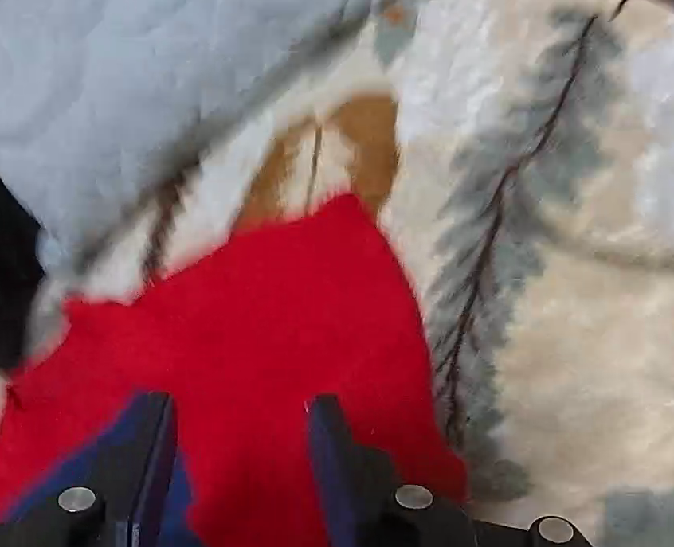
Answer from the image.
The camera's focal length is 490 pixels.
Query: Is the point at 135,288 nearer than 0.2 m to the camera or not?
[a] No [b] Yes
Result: a
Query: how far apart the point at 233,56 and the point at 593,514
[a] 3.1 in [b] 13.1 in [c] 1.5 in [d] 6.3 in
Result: b
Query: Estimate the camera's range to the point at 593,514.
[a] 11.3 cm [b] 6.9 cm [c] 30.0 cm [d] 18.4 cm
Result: a
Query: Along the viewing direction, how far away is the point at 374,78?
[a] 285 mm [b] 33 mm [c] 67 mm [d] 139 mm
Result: a
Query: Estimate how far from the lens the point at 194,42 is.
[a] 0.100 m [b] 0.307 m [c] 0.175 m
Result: b
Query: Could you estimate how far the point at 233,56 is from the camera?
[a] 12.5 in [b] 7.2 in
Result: a
